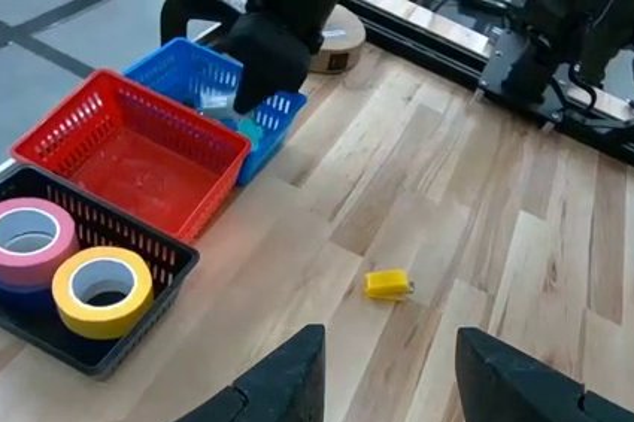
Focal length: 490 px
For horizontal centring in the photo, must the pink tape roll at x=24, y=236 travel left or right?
right
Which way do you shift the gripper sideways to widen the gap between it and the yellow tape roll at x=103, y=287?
right
